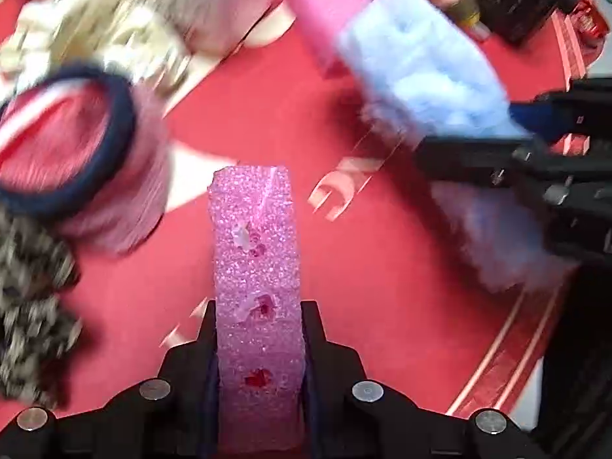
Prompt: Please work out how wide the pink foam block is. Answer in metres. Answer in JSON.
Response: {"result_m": 0.019}

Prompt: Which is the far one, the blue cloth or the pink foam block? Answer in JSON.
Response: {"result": "blue cloth"}

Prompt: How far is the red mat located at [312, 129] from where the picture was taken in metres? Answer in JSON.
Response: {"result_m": 0.197}

